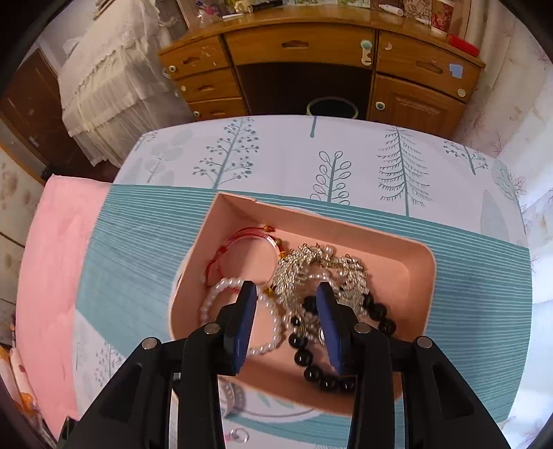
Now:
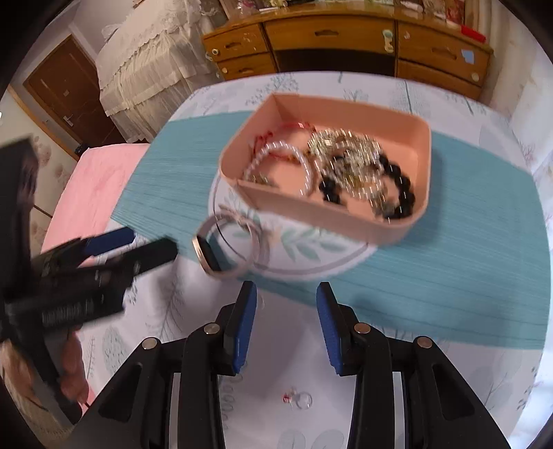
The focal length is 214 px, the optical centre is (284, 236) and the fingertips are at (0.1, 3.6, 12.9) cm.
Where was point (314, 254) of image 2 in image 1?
[289, 404]
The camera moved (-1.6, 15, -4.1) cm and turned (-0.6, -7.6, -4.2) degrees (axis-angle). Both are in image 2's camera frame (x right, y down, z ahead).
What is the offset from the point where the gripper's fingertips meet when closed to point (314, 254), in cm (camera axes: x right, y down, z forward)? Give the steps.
Same point in image 1: (289, 404)
Lens distortion: too large to triangulate
Depth by eye ≈ 20.9 cm
Right of the camera = (x - centre x) * depth / focal length = (314 - 284) * 20.9 / 214 = 2.9 cm
Down from the camera = (y - centre y) * depth / focal length = (254 - 236) * 20.9 / 214 = 1.8 cm
Offset = (right, down, depth) - fingertips = (2.9, 1.8, 20.9) - (0.1, 3.6, 12.9) = (2.8, -1.8, 8.0) cm
If I closed now, would that point be between the fingertips? no
